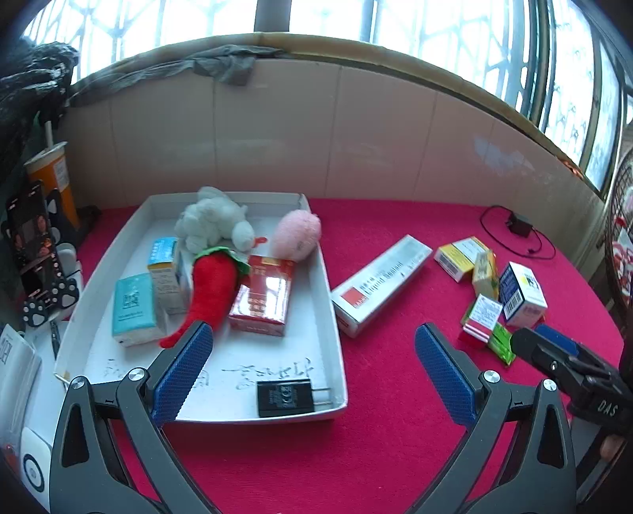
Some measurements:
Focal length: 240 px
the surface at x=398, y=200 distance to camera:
49 centimeters
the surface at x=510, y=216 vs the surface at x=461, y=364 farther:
the surface at x=510, y=216
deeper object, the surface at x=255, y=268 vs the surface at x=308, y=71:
the surface at x=308, y=71
